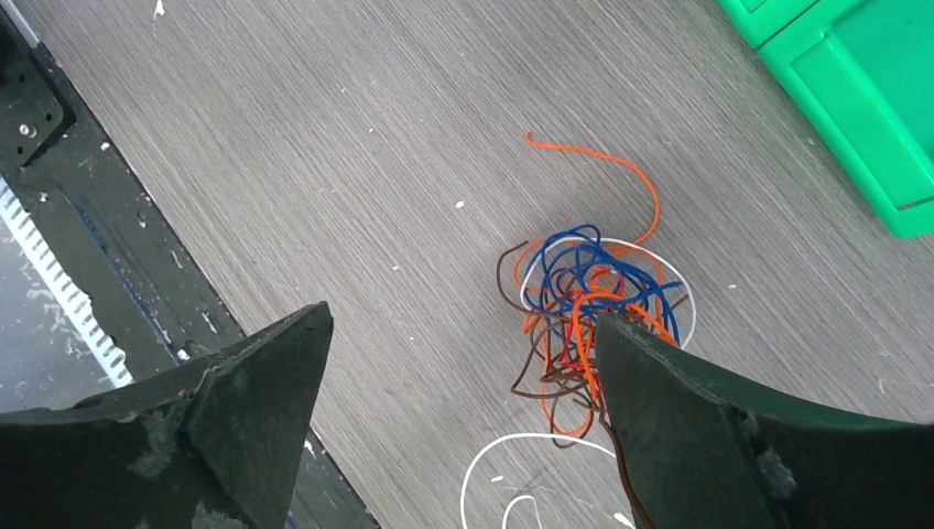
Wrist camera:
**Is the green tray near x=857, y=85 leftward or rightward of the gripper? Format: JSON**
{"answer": "right"}

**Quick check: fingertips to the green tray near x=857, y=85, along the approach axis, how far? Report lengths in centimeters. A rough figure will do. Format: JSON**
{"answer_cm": 12}

